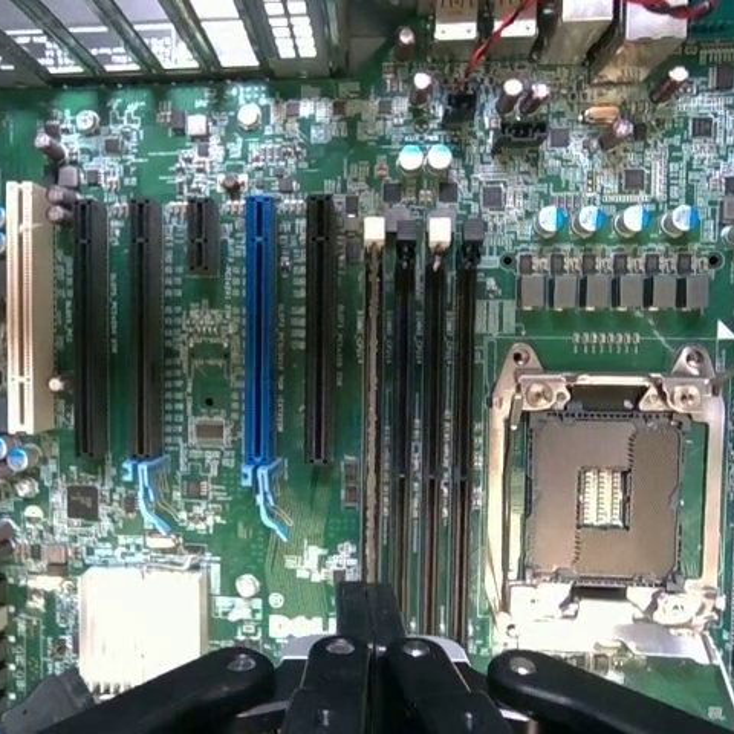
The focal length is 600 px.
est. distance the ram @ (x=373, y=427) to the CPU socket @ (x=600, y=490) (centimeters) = 7.9
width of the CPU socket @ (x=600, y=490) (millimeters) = 77
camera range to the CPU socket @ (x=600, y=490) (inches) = 8.0
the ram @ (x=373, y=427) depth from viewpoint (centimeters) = 20.7
